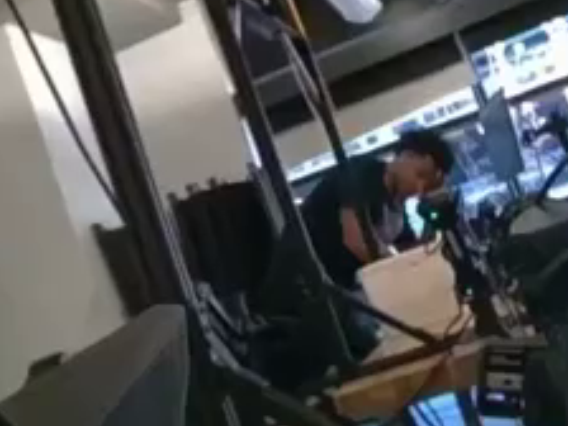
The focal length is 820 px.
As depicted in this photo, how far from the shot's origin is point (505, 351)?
0.572 meters

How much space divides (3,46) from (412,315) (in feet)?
9.206

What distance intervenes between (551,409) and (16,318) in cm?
368.2

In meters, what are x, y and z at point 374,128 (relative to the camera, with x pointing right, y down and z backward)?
(0.489, -0.458, -4.447)

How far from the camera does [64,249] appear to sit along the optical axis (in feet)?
12.622

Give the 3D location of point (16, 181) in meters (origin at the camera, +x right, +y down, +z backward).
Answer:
(-1.251, -0.149, -3.927)

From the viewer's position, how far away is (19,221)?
3922mm

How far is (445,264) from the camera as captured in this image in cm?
186.5

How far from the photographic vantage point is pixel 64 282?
3.847 m

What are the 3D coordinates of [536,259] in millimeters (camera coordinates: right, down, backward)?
(196, 36, -632)

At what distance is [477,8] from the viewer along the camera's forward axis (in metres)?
4.160

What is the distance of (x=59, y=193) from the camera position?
12.637ft

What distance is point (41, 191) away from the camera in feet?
12.736

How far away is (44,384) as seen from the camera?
0.082 metres
